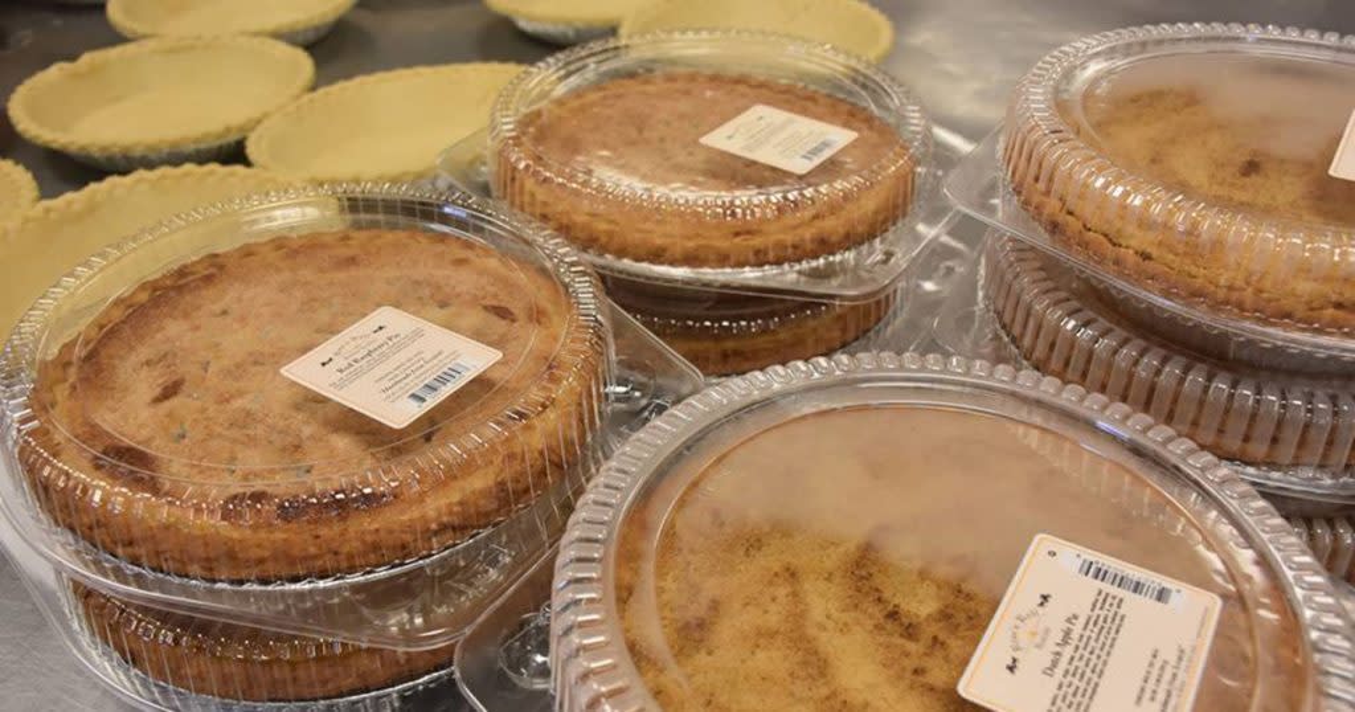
longest extent of the pie at (897, 559) (centimeters) = 24.5
closest between the pie at (897, 559) and the clear plastic lid at (700, 176) = pie
nearest pick (the clear plastic container at (746, 291), the golden brown pie crust at (286, 449)) = golden brown pie crust
the clear plastic container at (746, 291) width, estimated (centimeters) = 21.8
the clear plastic lid at (700, 176) longest visible dimension (centimeters) = 22.5
the golden brown pie crust at (286, 449) estimated length (centimeters) = 24.1
depth reading for the white product label at (391, 367) (centimeters) = 74.7
